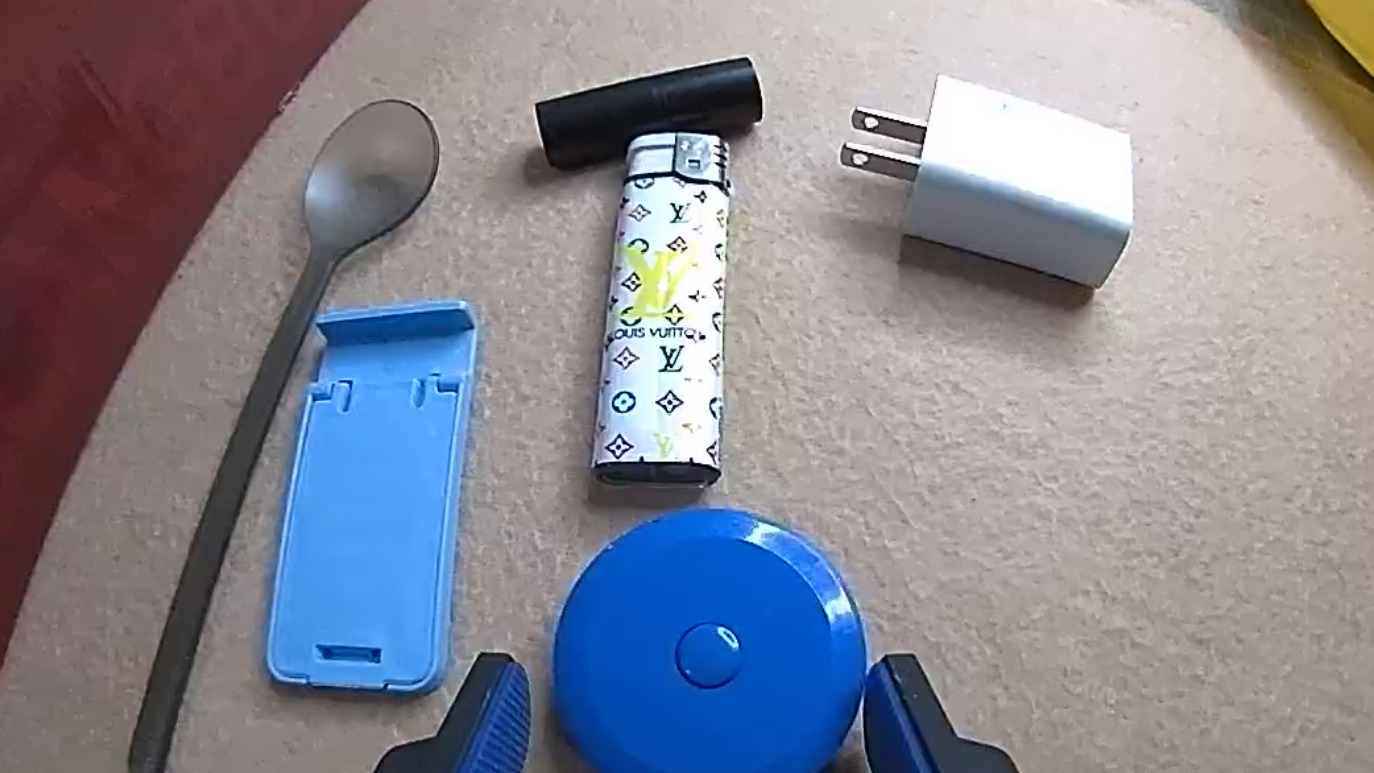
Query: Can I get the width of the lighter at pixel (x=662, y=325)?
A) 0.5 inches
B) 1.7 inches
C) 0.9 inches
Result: C) 0.9 inches
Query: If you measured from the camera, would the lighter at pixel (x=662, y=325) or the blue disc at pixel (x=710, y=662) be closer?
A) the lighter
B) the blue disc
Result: B) the blue disc
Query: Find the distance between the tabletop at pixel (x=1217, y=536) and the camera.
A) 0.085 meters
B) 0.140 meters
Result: B) 0.140 meters
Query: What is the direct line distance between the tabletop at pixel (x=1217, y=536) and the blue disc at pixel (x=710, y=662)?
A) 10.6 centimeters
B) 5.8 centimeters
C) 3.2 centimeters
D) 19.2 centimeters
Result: A) 10.6 centimeters
